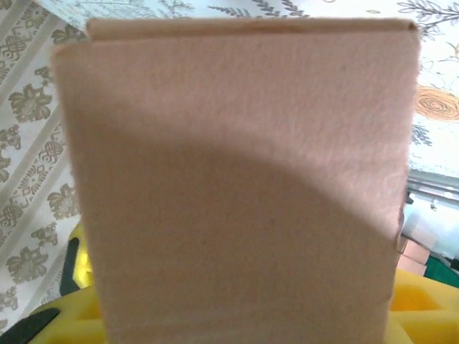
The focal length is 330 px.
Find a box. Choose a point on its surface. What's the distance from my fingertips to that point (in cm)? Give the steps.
Where the fingertips would meet: pixel (261, 267), depth ≈ 9.3 cm
Box: pixel (238, 185), depth ≈ 4.8 cm
Ahead = object depth - fingertip depth = 4.8 - 9.3 = -4.5 cm
Right of the fingertips ≈ -0.4 cm
Down from the fingertips ≈ -2.9 cm
Straight-line distance = sqrt(ahead^2 + right^2 + down^2) = sqrt((-4.5)^2 + (-0.4)^2 + (-2.9)^2) = 5.4 cm
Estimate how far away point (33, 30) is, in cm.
58.2
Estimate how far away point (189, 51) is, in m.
0.042
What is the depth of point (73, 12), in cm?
44.4
